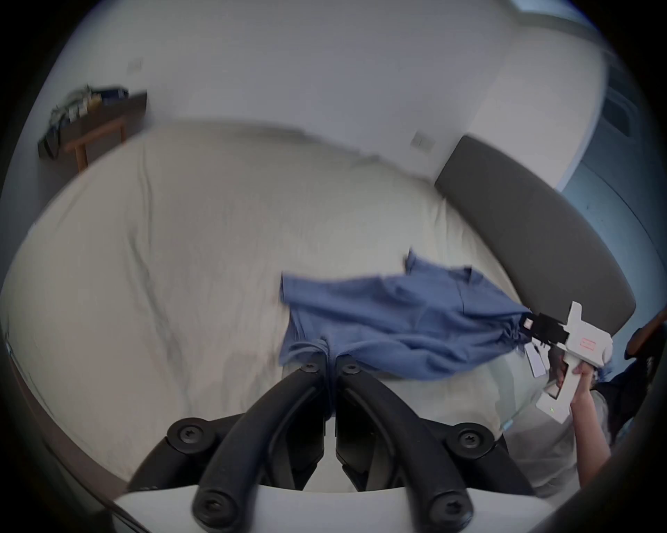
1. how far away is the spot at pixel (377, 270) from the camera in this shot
17.1 inches
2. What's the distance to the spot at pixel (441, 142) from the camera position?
43.6 inches
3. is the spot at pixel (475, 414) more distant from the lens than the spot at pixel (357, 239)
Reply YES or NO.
NO
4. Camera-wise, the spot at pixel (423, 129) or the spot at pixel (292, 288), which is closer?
the spot at pixel (292, 288)
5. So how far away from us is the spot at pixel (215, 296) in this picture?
10.6 inches
